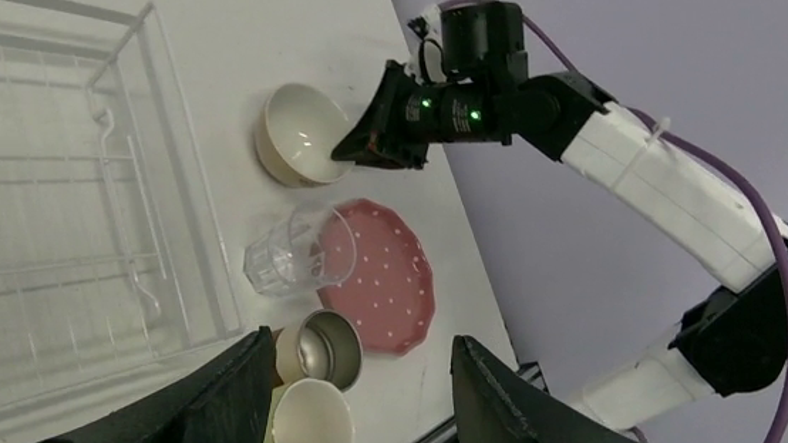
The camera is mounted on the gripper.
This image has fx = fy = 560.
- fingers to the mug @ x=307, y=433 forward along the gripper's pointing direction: 116 millimeters
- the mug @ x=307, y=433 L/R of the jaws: left
